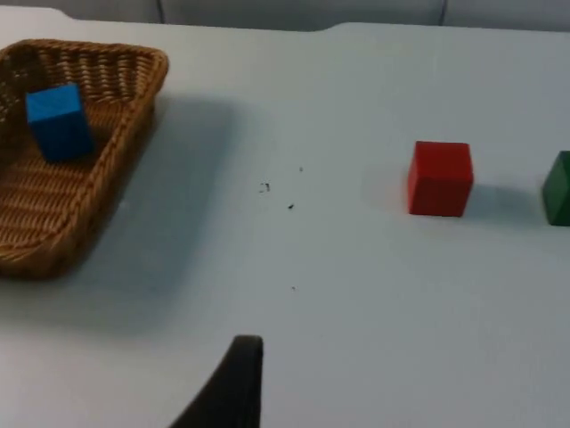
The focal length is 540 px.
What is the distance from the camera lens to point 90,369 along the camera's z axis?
0.42 m

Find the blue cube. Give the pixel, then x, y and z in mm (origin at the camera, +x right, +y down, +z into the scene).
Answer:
[58, 121], at (-216, -103, 524)

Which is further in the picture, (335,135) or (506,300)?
(335,135)

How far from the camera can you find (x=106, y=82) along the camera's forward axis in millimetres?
616

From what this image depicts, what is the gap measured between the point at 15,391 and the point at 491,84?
0.58 metres

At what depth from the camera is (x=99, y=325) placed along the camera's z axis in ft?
1.46

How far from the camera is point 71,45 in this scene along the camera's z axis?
0.61m

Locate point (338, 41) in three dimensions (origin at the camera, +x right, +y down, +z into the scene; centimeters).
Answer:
(7.2, -24.7, 71.7)

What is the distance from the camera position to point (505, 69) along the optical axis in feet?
2.18

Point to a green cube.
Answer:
(559, 186)

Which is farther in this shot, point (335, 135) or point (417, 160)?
point (335, 135)

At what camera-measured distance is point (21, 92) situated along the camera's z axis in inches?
24.01

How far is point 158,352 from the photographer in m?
0.43

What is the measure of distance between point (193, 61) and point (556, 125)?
1.422 feet

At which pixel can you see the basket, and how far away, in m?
(134, 116), 0.517 m

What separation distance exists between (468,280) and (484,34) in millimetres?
406

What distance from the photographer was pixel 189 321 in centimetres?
44.5

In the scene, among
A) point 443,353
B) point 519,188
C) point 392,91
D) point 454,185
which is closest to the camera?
point 443,353

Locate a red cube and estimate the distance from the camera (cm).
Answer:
(441, 177), 47.6 cm

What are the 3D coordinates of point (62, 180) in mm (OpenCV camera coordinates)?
(-219, -49, 540)

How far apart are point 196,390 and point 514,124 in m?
0.44
